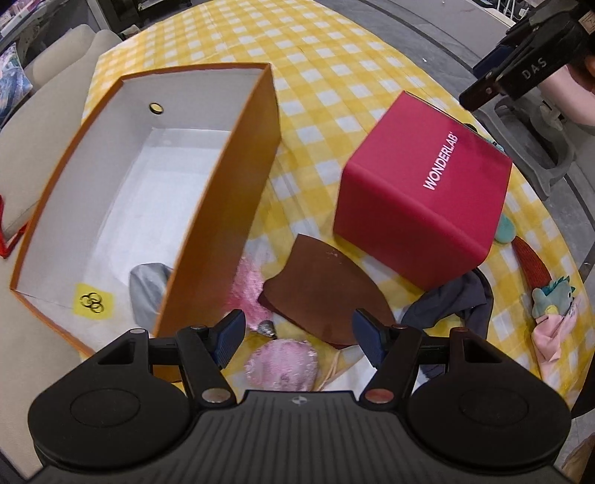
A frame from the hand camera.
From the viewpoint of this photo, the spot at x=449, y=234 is 16 cm away.
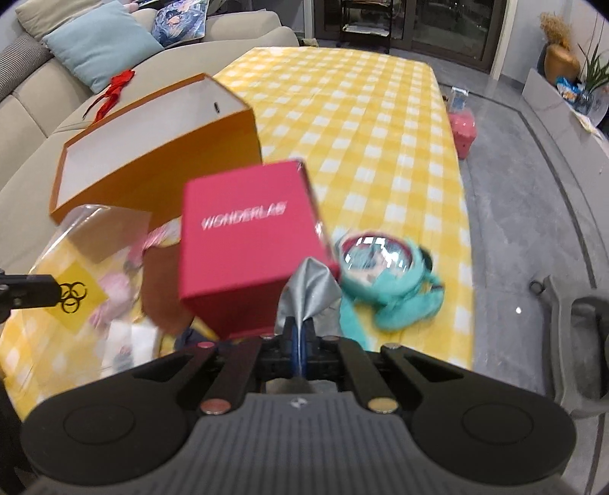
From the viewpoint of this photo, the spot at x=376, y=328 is 27 cm away.
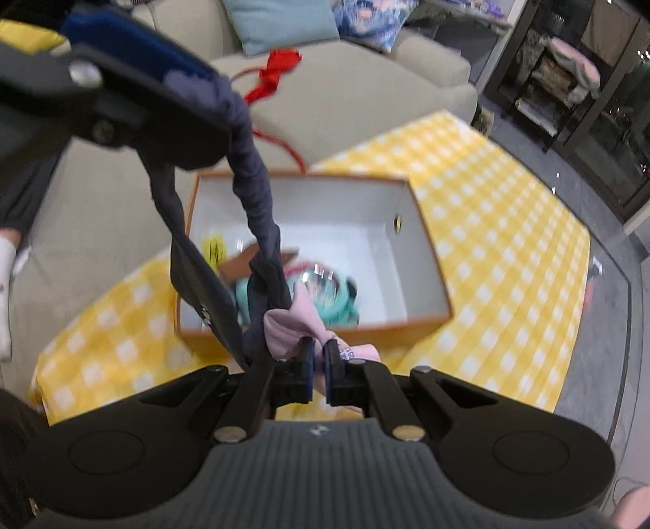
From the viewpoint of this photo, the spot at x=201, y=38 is 67 cm away.
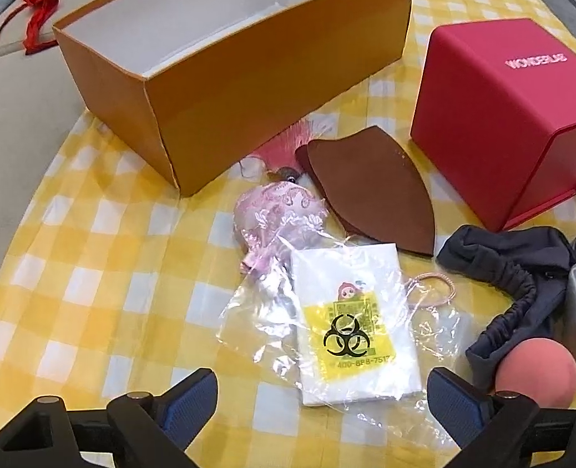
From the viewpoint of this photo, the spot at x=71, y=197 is 32 cm away.
